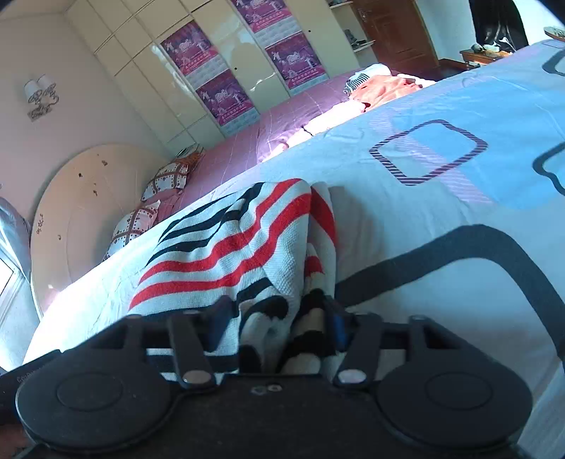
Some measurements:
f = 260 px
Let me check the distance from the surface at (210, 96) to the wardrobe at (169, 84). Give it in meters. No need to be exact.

~0.4 meters.

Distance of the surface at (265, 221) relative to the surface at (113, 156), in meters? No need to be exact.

~2.0 meters.

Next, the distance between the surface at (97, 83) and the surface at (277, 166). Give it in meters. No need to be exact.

~2.5 meters.

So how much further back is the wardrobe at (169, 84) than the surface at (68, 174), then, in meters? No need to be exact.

~0.8 meters.

